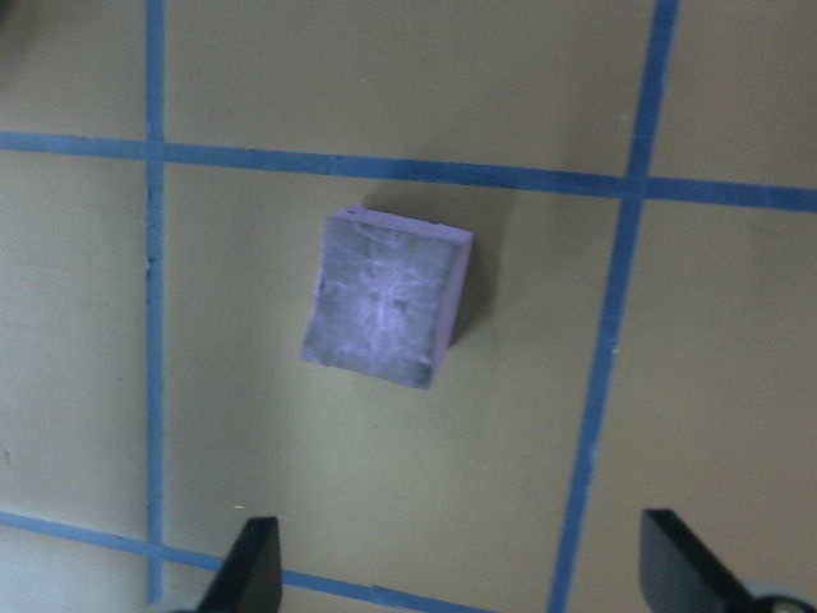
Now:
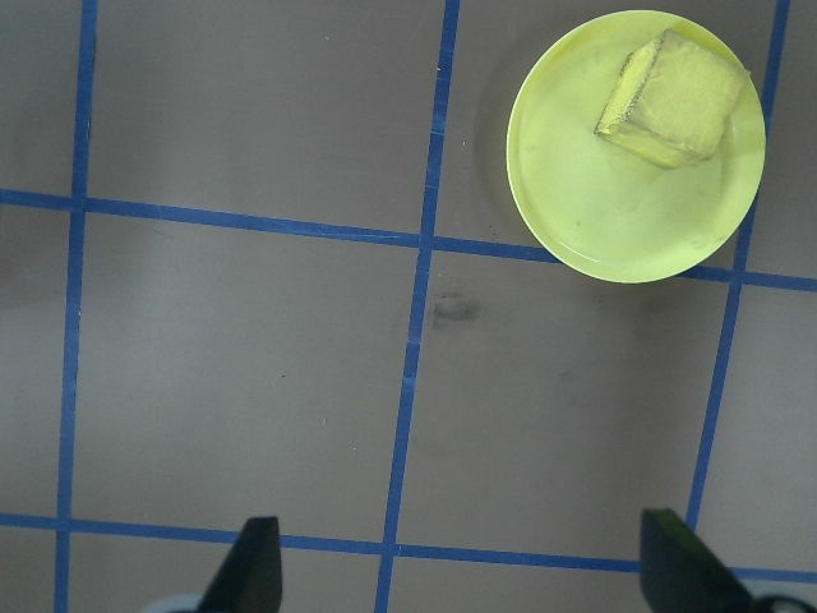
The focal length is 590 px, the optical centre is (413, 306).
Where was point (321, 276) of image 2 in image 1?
out of view
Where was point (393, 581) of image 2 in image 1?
out of view
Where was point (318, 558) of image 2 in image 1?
out of view
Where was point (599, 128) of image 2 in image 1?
out of view
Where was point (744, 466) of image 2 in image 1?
out of view
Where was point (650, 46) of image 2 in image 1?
out of view
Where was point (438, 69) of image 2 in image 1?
out of view
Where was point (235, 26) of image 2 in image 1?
out of view
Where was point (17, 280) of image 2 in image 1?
[529, 300]
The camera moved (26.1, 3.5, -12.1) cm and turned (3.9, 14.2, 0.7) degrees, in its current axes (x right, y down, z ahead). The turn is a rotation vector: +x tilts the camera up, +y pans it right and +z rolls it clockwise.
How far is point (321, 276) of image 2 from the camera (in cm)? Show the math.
Same point in image 1: out of view, so can't triangulate
Estimated depth ≈ 42.2 cm
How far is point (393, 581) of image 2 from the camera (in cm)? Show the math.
Same point in image 1: out of view, so can't triangulate
Estimated depth ≈ 45.8 cm
